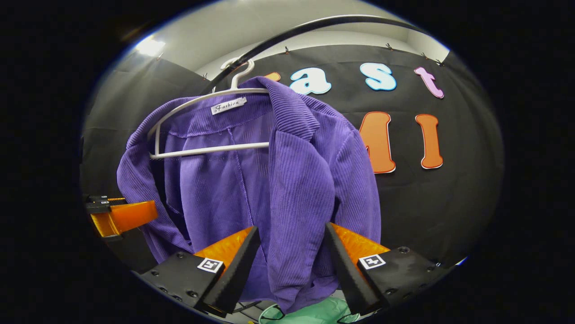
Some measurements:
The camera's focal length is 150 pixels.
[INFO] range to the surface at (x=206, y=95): 18 cm
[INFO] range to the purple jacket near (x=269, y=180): 19 cm
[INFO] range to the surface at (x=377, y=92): 54 cm
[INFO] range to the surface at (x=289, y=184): 16 cm
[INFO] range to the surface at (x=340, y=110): 61 cm
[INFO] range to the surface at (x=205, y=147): 18 cm
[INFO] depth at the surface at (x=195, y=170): 18 cm
